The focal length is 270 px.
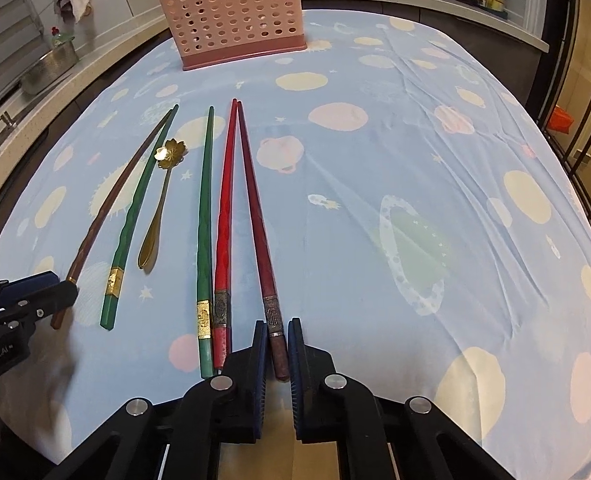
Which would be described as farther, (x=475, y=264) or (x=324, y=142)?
(x=324, y=142)

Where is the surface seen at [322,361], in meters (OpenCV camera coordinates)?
(0.010, 0.042, 0.089)

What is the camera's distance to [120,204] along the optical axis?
184 millimetres

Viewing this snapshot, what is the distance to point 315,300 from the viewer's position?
0.130 m

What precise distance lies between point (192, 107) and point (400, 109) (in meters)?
0.204

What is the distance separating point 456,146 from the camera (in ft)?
0.606

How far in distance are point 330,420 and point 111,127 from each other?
14.36 inches

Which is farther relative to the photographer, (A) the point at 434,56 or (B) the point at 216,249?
(A) the point at 434,56

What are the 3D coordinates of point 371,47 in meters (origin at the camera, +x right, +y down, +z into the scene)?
(0.113, -0.278, 0.312)

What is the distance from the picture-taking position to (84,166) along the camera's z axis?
227 mm

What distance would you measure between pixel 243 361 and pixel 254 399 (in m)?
0.019

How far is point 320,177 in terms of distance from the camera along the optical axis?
0.174m

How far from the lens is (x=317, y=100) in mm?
227

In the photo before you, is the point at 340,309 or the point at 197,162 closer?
the point at 340,309

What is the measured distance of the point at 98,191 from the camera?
0.198 m

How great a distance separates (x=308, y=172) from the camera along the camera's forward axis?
0.177 metres

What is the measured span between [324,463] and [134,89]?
0.484 metres

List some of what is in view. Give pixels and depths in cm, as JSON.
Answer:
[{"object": "dark-red chopstick", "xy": [253, 212], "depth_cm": 16.3}]
